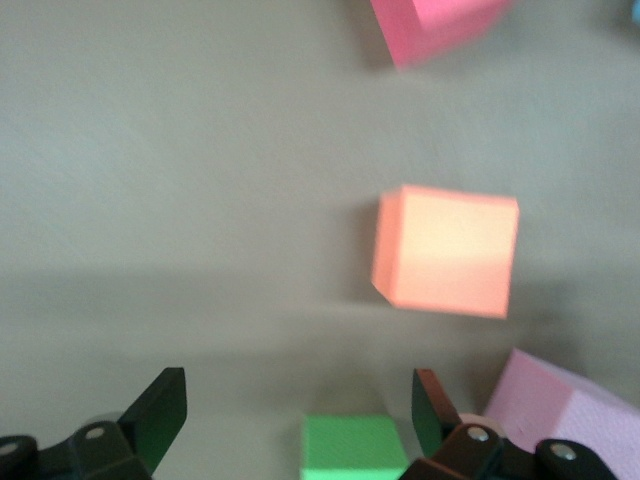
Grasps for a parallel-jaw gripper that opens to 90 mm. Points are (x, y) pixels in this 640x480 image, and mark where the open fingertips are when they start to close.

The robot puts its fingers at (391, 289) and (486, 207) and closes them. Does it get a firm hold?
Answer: No

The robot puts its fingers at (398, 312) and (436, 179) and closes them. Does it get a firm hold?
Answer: Yes

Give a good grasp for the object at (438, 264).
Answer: [[430, 316], [442, 178]]

